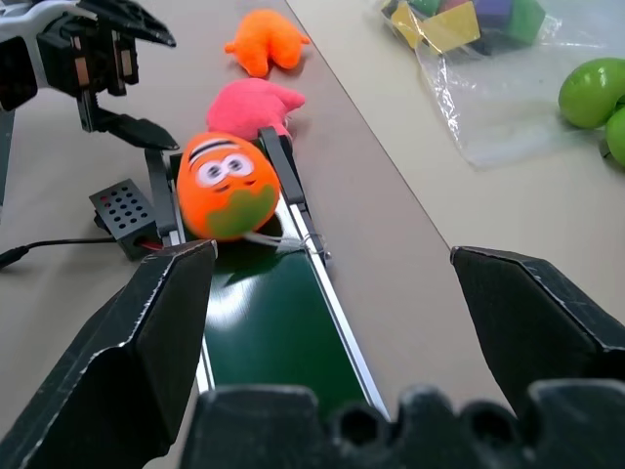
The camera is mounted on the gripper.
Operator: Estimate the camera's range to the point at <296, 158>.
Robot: Approximately 40.8 centimetres.
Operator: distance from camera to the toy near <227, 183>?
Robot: Roughly 25.9 centimetres from the viewpoint.
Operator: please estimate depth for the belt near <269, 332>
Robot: 23.5 centimetres or so.
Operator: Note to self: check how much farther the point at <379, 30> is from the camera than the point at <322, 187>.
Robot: By about 18.6 centimetres.
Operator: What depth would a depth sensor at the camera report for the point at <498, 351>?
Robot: Somewhere near 8.3 centimetres.
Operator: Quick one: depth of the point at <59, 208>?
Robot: 35.3 centimetres from the camera.
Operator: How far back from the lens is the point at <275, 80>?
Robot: Estimated at 48.6 centimetres.
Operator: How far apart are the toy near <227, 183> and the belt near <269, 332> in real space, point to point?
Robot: The distance is about 10.2 centimetres.
